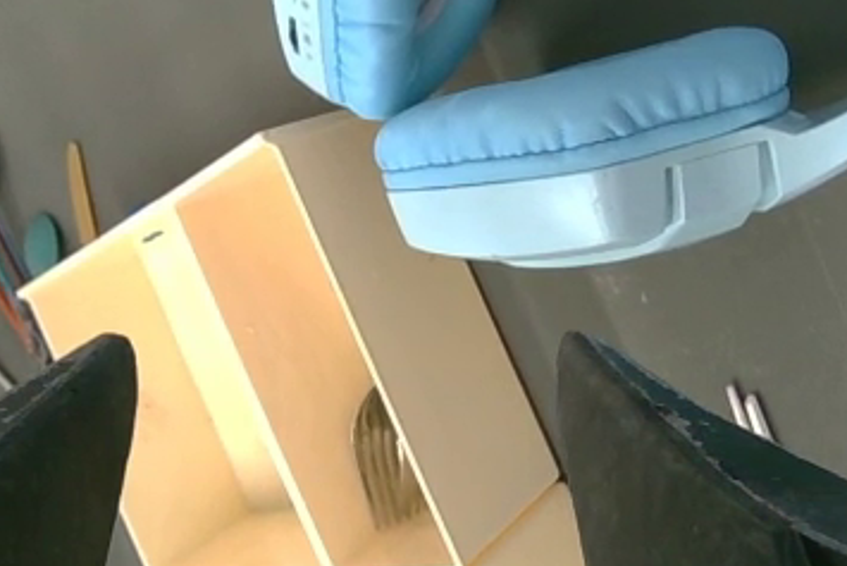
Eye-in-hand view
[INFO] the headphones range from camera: 22.0 centimetres
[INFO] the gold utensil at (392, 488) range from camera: 39.1 centimetres
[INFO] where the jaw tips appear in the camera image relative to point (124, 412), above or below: above
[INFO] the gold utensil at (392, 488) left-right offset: right: 1.5 centimetres
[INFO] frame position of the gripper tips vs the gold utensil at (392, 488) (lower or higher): higher
